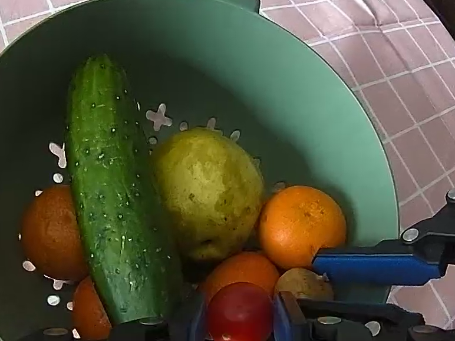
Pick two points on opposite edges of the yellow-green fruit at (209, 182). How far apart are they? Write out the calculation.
Actual size ≈ 6.2 cm
Edges: (192, 129), (233, 253)
Apparent size = √((233 − 192)² + (253 − 129)²) = 131 px
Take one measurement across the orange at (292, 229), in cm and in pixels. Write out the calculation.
Actual size ≈ 4.2 cm
Edges: (263, 250), (334, 201)
Apparent size = √((334 − 263)² + (250 − 201)²) = 86 px
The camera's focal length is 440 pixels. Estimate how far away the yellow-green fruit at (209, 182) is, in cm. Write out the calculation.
Depth = focal length × actual size / apparent size = 440 × 6.2 / 131 = 20.8 cm
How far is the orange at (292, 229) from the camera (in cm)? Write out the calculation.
Depth = focal length × actual size / apparent size = 440 × 4.2 / 86 = 21.5 cm
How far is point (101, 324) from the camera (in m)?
0.175
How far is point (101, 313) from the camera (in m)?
0.177
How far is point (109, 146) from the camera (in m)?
0.173
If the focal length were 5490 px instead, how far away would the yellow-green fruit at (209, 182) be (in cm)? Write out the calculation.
Depth = focal length × actual size / apparent size = 5490 × 6.2 / 131 = 259.8 cm
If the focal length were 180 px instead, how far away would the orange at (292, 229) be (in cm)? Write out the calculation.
Depth = focal length × actual size / apparent size = 180 × 4.2 / 86 = 8.8 cm
